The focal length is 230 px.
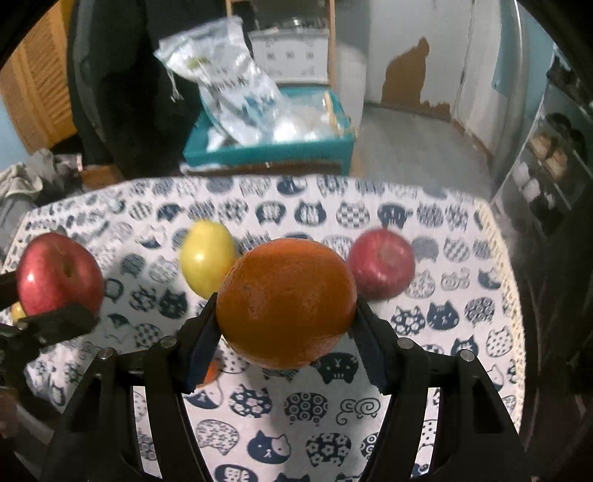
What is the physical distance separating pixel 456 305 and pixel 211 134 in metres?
0.601

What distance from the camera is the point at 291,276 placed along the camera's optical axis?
0.083 metres

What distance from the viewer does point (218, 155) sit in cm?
41.9

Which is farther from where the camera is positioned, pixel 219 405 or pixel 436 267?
pixel 436 267

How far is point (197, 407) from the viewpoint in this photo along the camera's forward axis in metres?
0.170

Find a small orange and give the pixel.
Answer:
(211, 370)

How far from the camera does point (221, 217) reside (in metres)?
0.297

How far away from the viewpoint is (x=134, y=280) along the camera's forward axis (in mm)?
247

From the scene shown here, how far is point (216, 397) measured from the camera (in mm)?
179

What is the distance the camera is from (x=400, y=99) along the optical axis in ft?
3.933

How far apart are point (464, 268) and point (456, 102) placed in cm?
165.6

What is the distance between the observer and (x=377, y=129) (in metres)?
1.096

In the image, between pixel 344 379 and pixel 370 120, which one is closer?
pixel 344 379

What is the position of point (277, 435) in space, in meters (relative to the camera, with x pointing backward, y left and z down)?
(-0.153, 0.008, 0.179)

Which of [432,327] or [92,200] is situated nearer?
[432,327]

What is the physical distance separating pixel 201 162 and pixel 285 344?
0.440m

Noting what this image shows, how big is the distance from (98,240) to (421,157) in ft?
4.115

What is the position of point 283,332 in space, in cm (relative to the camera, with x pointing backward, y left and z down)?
(-7.9, 0.1, 3.3)
